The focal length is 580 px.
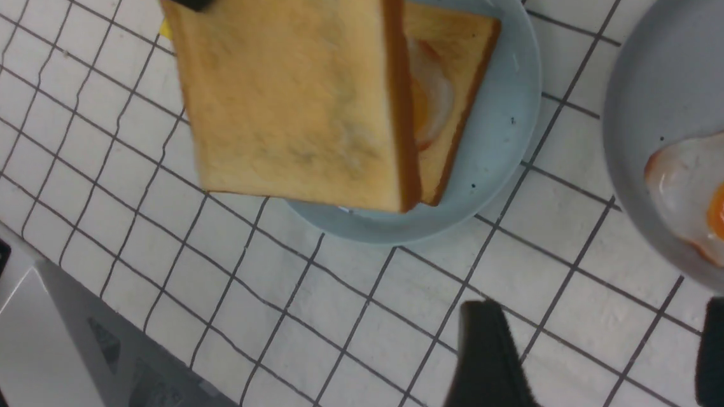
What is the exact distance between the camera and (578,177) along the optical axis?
32.1 cm

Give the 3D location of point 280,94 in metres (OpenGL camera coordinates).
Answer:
(-0.036, 0.049, -0.259)

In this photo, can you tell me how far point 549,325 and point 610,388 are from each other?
44mm

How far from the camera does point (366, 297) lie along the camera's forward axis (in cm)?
36.6

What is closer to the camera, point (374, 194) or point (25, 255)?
point (374, 194)

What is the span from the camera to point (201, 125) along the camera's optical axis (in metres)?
0.285

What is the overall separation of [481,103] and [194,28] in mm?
166

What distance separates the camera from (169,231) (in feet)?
1.401

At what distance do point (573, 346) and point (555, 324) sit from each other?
0.015 m

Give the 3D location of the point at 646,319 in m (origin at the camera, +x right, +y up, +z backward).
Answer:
(0.151, -0.062, -0.305)

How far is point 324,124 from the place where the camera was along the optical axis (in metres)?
0.254

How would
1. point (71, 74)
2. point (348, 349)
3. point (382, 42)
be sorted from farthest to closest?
point (71, 74)
point (348, 349)
point (382, 42)

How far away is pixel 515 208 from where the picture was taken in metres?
0.333

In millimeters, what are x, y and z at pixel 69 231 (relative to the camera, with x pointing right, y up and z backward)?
(-233, -22, -465)

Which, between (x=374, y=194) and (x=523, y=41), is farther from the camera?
(x=523, y=41)

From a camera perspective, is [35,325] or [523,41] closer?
[523,41]

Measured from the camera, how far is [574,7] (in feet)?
1.071

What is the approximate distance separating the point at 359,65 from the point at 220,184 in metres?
0.099

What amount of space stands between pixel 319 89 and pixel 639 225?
0.577 ft

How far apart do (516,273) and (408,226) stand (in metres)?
0.069

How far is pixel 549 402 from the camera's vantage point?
1.054 feet

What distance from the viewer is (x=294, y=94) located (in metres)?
0.256

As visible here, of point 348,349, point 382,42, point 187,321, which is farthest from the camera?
point 187,321
